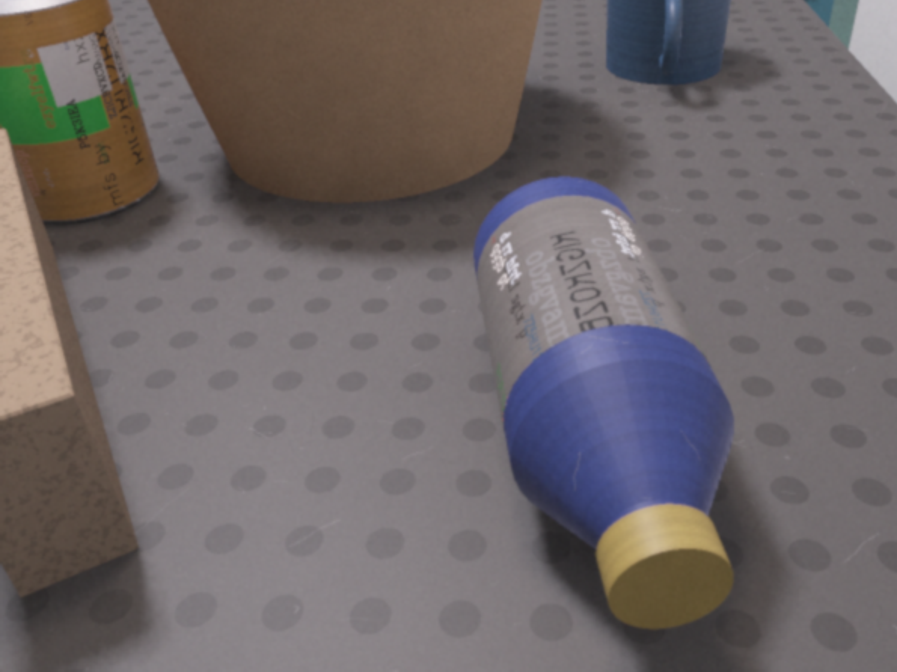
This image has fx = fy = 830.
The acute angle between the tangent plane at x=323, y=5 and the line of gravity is 10°.
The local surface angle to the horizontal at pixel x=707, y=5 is 89°.
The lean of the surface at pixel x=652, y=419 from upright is 58°.
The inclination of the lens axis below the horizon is 37°.
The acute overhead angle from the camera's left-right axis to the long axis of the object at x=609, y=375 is 86°.
